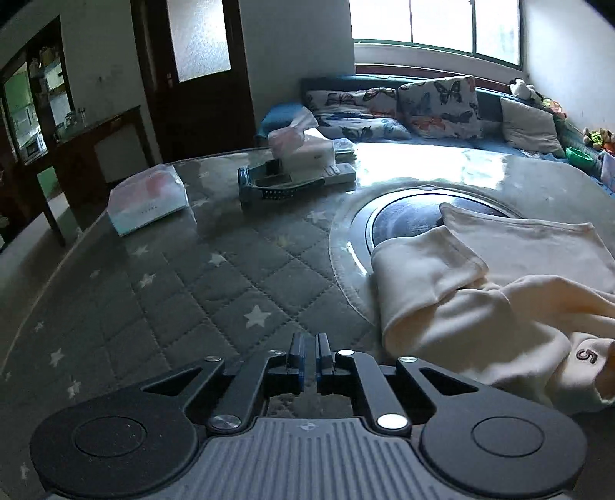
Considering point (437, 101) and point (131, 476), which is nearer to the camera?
point (131, 476)

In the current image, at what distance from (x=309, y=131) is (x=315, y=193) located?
0.14 m

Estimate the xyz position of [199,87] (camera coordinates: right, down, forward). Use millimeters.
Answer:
(-909, -1512, 1892)

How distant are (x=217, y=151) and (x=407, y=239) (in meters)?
2.32

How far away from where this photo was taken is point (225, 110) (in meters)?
2.00

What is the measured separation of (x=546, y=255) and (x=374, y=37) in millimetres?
2809

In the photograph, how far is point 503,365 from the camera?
169 millimetres

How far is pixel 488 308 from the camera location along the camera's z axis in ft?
0.62

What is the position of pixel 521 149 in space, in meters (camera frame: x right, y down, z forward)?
(1.580, -0.905, 1.555)

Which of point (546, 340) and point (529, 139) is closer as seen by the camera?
point (546, 340)

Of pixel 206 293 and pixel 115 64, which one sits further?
pixel 115 64

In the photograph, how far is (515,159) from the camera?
510 mm

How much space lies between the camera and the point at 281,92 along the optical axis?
5.836ft

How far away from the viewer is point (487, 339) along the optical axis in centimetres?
18.0

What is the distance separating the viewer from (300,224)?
34.2cm

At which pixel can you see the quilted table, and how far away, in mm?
(185, 293), 270 mm

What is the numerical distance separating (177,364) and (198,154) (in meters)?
2.43

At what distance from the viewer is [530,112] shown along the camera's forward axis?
1488 mm
